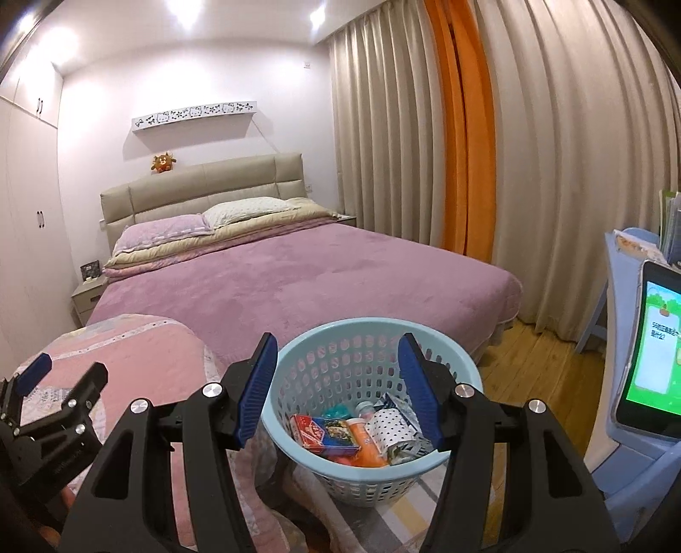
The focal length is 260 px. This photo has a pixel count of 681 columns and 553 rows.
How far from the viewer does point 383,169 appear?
2.09 meters

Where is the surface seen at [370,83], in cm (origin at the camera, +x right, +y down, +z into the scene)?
(26.4, -169.4, 182.6)

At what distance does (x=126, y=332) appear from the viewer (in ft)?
1.13

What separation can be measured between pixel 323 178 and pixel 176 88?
5.933 feet

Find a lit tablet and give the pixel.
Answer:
(656, 349)

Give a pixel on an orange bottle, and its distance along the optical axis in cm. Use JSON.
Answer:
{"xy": [366, 449], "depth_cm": 30.9}

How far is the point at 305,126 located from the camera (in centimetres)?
238.1

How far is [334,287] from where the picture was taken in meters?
0.93

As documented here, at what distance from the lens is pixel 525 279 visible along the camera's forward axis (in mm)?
1355

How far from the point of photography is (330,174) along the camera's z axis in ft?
8.79

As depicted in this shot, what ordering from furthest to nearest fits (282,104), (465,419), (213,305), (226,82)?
(282,104), (226,82), (213,305), (465,419)

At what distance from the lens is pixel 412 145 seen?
177.8cm

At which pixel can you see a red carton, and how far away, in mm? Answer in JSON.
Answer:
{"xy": [313, 430], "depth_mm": 300}

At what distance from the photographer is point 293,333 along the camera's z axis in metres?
0.68

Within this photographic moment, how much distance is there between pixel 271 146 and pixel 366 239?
155.3 centimetres

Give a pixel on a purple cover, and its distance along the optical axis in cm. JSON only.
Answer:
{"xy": [298, 281], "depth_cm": 99.3}

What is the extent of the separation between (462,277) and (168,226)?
173.8cm

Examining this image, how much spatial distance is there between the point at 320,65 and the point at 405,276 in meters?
2.70

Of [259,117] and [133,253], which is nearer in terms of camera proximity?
[133,253]

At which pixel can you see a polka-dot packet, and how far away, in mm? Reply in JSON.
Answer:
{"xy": [394, 430], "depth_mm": 311}

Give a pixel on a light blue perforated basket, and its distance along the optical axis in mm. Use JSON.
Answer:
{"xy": [375, 324], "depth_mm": 403}

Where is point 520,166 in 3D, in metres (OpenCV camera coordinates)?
(1.052, -0.646, 1.161)

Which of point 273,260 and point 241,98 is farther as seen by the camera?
point 241,98
